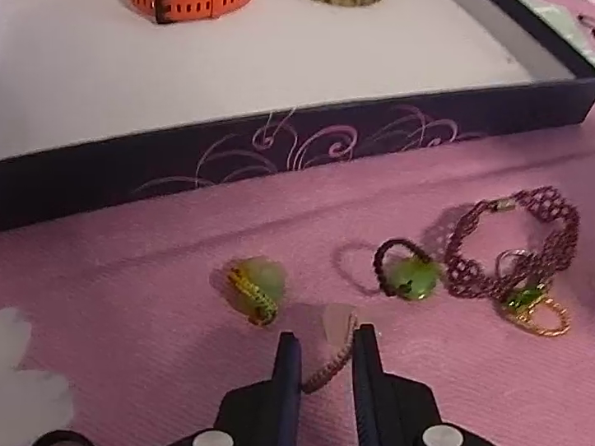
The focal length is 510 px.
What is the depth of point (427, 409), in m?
0.089
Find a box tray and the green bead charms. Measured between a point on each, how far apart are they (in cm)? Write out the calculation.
Box tray: at (268, 161), depth ≈ 17.9 cm
Green bead charms: at (259, 289), depth ≈ 14.3 cm
Offset across the image ≈ 4.0 cm
Depth offset = 17.9 − 14.3 = 3.6 cm
Distance = √(offset across the image² + depth offset²) = √(4.0² + 3.6²) = 5.4 cm
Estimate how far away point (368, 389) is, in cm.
9.6
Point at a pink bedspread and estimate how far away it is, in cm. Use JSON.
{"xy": [121, 308], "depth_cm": 14.2}
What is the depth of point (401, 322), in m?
0.154
